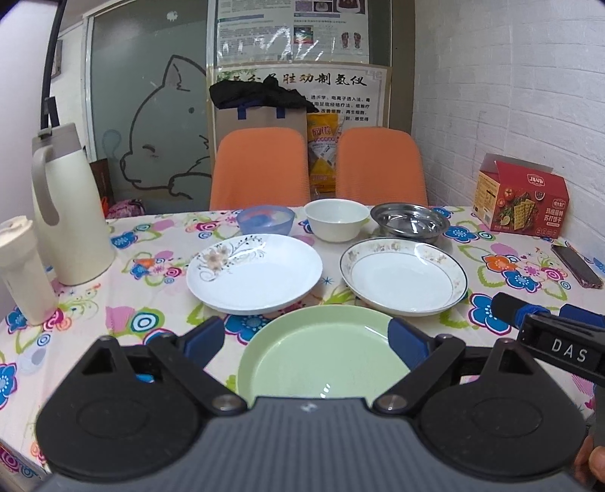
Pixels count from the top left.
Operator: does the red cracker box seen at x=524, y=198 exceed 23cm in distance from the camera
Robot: Yes
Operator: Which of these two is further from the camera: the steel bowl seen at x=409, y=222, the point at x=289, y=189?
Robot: The point at x=289, y=189
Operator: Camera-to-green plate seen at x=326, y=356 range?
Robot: Around 26.6cm
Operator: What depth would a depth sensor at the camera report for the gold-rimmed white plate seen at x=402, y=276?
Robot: Around 39.0cm
